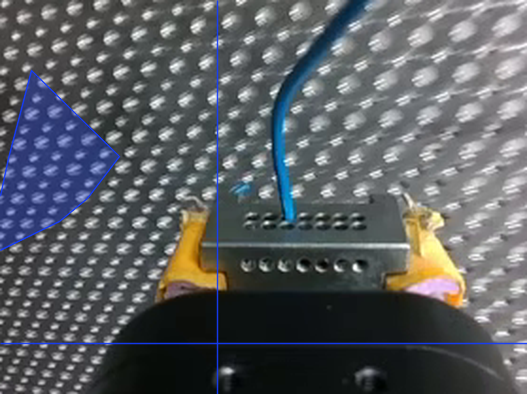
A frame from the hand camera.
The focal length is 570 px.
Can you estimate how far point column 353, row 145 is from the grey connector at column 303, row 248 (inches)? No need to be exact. 8 in
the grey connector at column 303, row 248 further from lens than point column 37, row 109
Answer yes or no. No
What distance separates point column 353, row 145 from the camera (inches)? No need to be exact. 12 in
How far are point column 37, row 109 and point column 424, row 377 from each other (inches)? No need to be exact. 15 in
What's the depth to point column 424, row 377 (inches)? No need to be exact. 3 in
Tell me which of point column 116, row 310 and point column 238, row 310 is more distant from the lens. Point column 116, row 310
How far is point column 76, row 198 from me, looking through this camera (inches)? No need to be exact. 16 in
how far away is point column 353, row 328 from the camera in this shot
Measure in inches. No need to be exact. 3 in
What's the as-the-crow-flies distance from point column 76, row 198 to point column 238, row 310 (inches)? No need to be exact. 14 in
